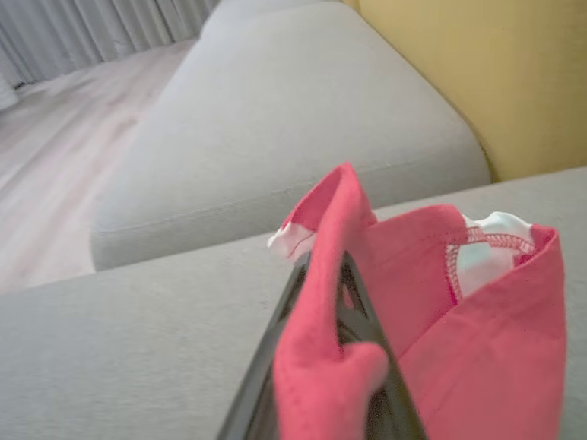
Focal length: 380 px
Q1. Work out how far point (143, 243) is from the camera's viewpoint. Use a full sentence.
A1. The range from the camera to point (143, 243) is 48.7 cm.

Q2. Give me the range from the camera to point (348, 77). Use a full sentence.
A2. The depth of point (348, 77) is 63.7 cm.

Q3. Is the camera more than 210 cm away from point (238, 56)? Reply YES or NO.
A3. NO

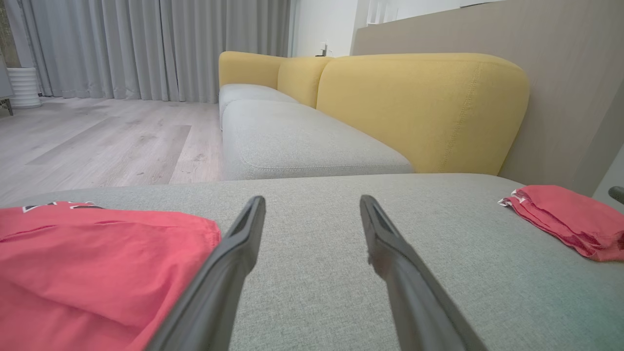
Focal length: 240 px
Q4. Work out how far point (108, 242) is from the camera's viewpoint. Use a full sentence.
A4. The range from the camera to point (108, 242) is 18.3 cm.

Q5. Give me the range from the camera to point (114, 204). Use a full sentence.
A5. The depth of point (114, 204) is 30.2 cm.

Q6. Is the camera more than 150 cm away from point (465, 20)? Reply YES or NO.
A6. NO

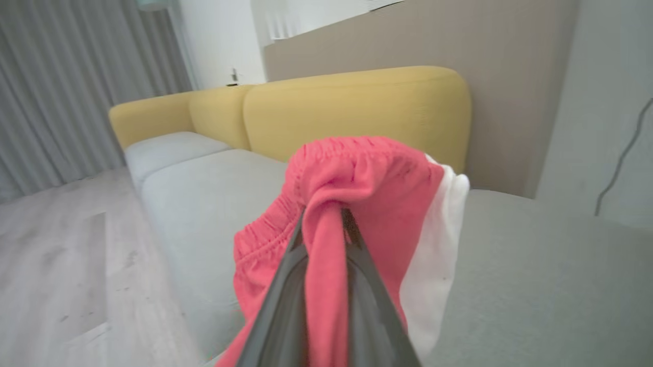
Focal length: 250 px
Q7. Work out how far point (82, 258) is from the camera's viewpoint. Use a full sentence.
A7. The range from the camera to point (82, 258) is 120.2 cm.

Q8. Give me the range from the camera to point (336, 69). Use a full sentence.
A8. The depth of point (336, 69) is 116.3 cm.

Q9. Is the camera more than 600 cm away from point (124, 14)? Reply YES or NO.
A9. NO

